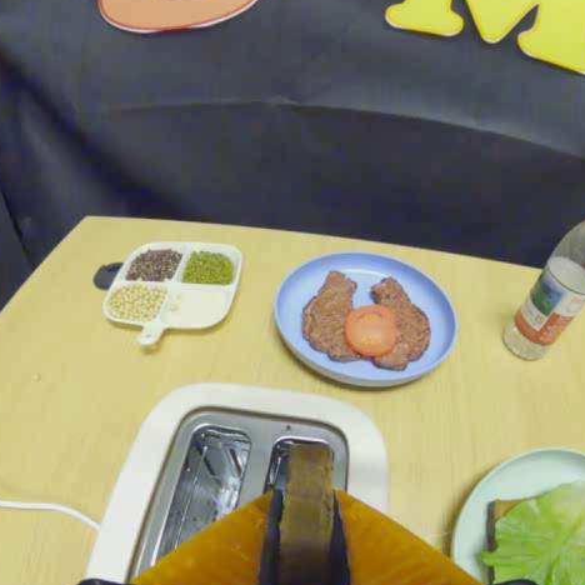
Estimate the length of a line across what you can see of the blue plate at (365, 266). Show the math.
Physical size: about 21.1 cm
Opposite edges: (275, 320), (456, 320)
Size in the image = 456 - 275 = 181 px
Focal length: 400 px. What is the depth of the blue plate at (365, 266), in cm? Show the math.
Distance from the camera = focal length * physical size / size in the image = 400 * 21.1 / 181 = 46.6 cm
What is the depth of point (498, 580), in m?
0.232
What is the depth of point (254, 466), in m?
0.174
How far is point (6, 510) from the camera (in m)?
0.240
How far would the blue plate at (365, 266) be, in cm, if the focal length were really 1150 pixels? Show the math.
Distance from the camera = focal length * physical size / size in the image = 1150 * 21.1 / 181 = 134.1 cm
